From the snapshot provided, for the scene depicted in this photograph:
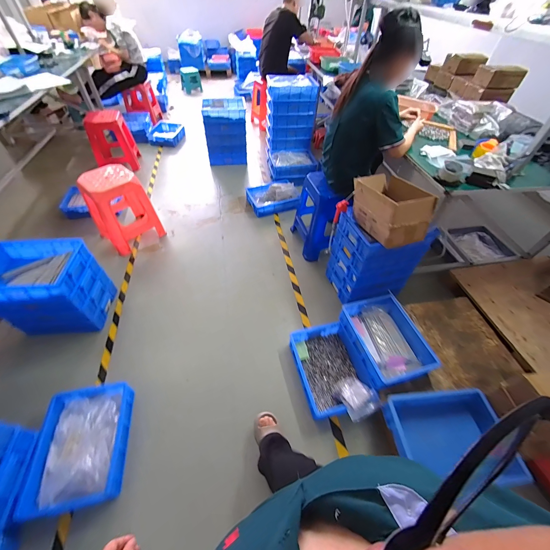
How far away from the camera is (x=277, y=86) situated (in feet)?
6.597

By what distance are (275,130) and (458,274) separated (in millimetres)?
1768

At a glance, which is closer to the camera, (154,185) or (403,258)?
(403,258)

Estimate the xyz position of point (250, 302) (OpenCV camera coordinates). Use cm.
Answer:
(-14.9, 16.3, 153.3)

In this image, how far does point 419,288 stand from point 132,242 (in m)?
1.941

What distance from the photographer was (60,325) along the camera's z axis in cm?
131.5

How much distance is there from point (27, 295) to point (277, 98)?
203.7cm

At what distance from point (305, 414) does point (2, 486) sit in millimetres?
1098

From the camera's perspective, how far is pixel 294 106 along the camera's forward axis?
6.760 ft

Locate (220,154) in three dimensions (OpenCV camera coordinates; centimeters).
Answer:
(-50.8, -113.7, 240.4)

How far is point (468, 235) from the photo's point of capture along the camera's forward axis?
5.968ft

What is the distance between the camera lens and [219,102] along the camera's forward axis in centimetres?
228.3

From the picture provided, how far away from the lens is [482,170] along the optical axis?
106.2 centimetres

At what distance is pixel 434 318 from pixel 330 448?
0.853 metres

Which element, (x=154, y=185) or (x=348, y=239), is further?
(x=154, y=185)

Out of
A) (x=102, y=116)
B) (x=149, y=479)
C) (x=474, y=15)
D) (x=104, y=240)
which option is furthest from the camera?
(x=102, y=116)

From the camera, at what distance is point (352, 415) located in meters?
1.041

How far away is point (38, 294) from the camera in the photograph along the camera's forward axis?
1117 mm

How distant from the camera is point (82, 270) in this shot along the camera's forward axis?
1258 mm

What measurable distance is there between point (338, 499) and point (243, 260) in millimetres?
1616

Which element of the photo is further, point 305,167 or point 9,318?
point 305,167

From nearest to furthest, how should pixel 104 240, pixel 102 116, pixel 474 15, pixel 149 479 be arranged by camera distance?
pixel 149 479 < pixel 474 15 < pixel 104 240 < pixel 102 116

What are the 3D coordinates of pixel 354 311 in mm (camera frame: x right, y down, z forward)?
(411, 187, 1318)
